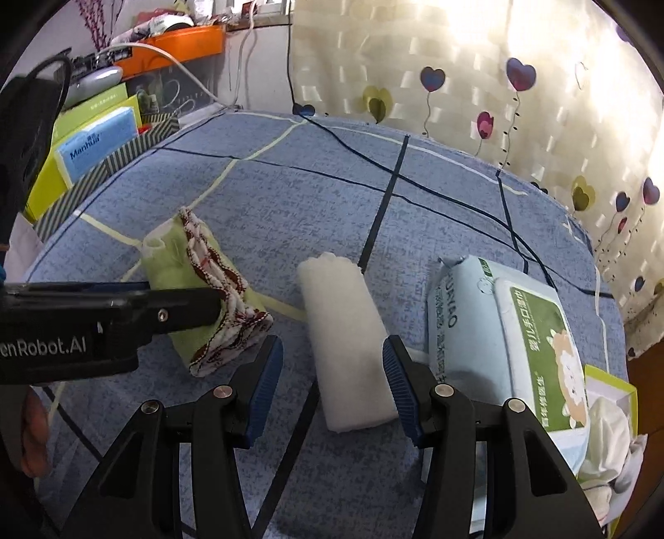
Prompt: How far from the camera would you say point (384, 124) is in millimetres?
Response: 379 mm

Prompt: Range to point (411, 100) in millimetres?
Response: 330 mm

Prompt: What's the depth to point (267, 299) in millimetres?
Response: 162 mm

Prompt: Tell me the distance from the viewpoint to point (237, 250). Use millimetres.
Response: 184 mm

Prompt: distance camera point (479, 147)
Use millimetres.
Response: 346 mm

